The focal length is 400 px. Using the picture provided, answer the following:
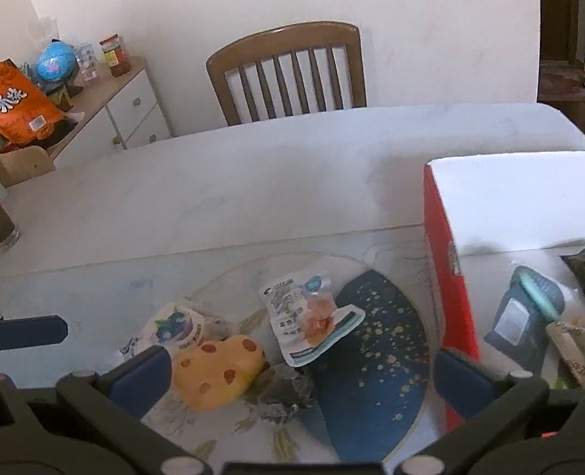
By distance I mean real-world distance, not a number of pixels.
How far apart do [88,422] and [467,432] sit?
70 millimetres

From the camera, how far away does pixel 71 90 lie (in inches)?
42.72

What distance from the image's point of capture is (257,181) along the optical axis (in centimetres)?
50.6

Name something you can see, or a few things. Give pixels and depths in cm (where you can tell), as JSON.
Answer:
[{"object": "blueberry-print packet", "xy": [177, 325], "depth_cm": 31.1}, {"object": "white snack packet", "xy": [308, 320], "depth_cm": 31.5}, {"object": "red box", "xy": [445, 276]}, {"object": "yellow-orange spotted squishy toy", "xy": [215, 374], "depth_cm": 26.4}, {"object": "crumpled dark wrapper", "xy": [281, 396], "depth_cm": 25.1}, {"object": "dark blue fan-shaped mat", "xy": [379, 363], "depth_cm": 28.9}]

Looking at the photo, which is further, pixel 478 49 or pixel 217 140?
pixel 478 49

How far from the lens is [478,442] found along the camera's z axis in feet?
0.19

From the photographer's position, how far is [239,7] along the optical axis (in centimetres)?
103.0

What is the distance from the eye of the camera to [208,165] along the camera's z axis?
22.12 inches

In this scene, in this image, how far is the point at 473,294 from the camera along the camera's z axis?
0.31 meters

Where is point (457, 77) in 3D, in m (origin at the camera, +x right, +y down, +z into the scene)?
(0.504, -0.499, 1.113)

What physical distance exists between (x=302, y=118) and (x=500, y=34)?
0.83 metres

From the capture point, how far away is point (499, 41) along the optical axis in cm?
101.1

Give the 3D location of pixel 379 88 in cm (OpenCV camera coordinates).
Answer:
(26.4, -45.9, 117.0)

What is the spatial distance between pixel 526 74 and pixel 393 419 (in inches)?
48.90

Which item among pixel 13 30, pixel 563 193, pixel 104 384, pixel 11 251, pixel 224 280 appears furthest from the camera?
pixel 13 30

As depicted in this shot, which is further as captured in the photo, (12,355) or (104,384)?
(12,355)

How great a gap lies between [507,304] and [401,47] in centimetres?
104.6

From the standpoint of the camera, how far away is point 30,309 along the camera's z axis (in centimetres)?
42.5
